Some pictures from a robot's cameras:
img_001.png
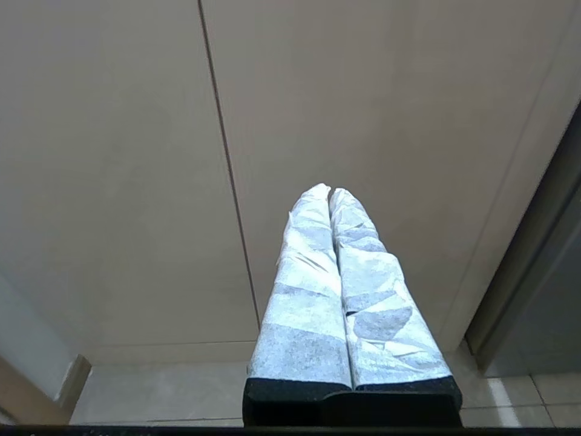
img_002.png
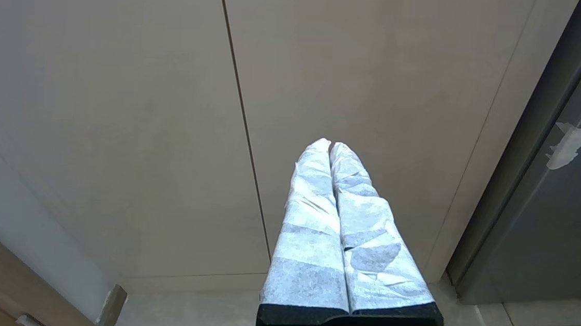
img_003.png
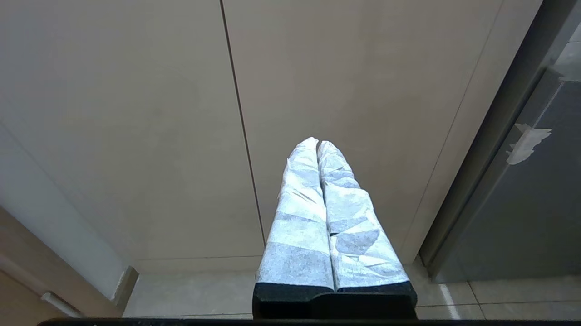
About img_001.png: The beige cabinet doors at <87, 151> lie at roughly 61.4 centimetres from the camera.
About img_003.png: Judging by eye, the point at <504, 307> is 102.0 centimetres from the camera.
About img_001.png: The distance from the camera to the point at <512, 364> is 101.5 centimetres.
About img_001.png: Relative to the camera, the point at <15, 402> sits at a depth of 82.0 centimetres.
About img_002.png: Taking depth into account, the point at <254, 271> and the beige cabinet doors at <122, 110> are 61.7 centimetres apart.
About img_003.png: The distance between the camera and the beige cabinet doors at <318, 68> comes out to 55.4 centimetres.
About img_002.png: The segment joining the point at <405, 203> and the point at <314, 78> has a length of 41.3 centimetres.
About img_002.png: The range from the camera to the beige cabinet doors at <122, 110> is 62.0 centimetres.
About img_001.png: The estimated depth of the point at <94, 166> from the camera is 63.3 centimetres.
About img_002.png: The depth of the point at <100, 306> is 98.6 centimetres.
